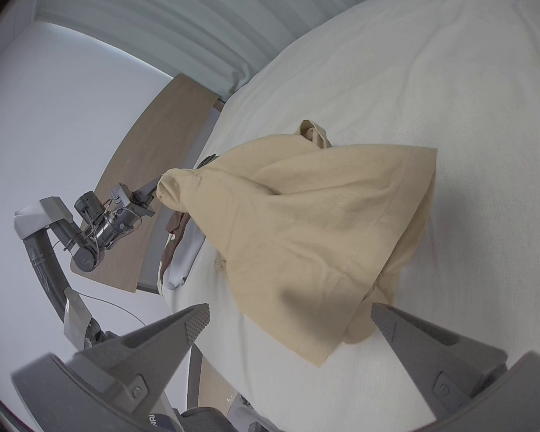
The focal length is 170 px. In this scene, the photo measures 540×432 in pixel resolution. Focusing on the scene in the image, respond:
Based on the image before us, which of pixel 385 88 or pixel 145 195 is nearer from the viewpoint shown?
pixel 385 88

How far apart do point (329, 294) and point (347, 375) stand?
92 millimetres

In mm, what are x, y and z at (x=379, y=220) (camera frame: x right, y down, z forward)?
(72, 3, 102)

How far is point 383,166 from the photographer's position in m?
0.10

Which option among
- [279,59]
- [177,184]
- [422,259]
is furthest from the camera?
[279,59]

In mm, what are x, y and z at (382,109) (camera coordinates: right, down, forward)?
(142, -140, 177)

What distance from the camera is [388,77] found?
183mm

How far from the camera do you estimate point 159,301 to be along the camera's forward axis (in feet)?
2.87

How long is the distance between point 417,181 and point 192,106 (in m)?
1.47

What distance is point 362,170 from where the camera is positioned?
0.11 meters

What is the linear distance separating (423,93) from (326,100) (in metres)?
0.18

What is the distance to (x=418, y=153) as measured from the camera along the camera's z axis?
0.284ft

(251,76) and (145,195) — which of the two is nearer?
(145,195)

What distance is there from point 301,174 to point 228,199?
0.13 metres

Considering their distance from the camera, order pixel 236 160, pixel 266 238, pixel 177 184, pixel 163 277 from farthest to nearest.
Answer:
pixel 163 277 → pixel 177 184 → pixel 236 160 → pixel 266 238

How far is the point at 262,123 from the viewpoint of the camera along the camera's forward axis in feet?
1.56

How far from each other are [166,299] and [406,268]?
82.3 centimetres

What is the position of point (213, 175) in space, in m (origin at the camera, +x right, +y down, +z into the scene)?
(-0.091, -0.064, 0.272)

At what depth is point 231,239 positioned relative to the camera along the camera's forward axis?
8.45 inches

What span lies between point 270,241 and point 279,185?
0.06 metres

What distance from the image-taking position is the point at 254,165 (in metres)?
0.24

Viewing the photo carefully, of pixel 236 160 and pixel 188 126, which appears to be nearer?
pixel 236 160

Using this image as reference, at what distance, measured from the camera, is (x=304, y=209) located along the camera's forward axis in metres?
0.13
